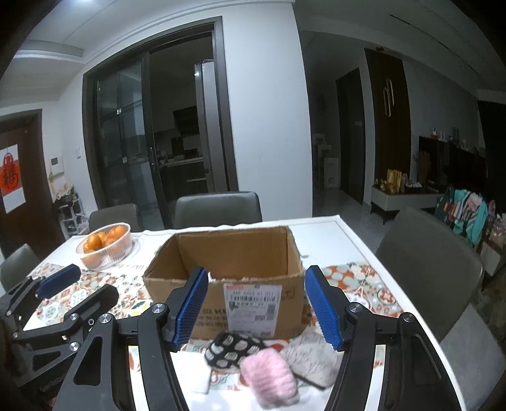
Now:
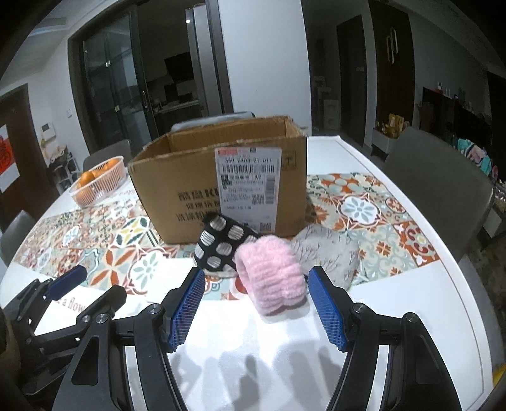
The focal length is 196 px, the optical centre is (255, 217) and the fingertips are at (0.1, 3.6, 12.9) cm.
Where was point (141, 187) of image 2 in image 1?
[155, 297]
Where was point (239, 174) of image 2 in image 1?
[245, 302]
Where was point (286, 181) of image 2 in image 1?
[285, 306]
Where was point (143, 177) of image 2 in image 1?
[157, 291]
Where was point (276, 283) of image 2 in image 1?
[272, 388]
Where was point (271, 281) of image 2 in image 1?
[269, 387]
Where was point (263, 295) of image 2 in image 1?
[262, 395]
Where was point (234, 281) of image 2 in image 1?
[238, 376]
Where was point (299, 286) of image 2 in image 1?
[291, 389]
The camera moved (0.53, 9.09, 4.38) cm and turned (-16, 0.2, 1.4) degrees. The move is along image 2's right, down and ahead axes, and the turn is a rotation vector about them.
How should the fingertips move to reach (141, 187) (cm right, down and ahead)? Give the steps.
In image 1: (155, 297)
Lens distortion: too large to triangulate
Estimated depth ≈ 22.7 cm
Right of the camera ≈ -15.3 cm
Down from the camera ≈ -4.1 cm
Offset = (right, down, depth) − fingertips = (-15.3, -4.1, 22.7) − (0.1, 3.6, 12.9) = (-15.4, -7.7, 9.8) cm
Between the fingers? no
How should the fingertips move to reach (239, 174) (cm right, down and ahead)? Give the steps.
In image 1: (245, 302)
Lens distortion: too large to triangulate
Estimated depth ≈ 22.0 cm
Right of the camera ≈ -1.8 cm
Down from the camera ≈ -5.0 cm
Offset = (right, down, depth) − fingertips = (-1.8, -5.0, 22.0) − (0.1, 3.6, 12.9) = (-1.9, -8.6, 9.1) cm
Between the fingers? no
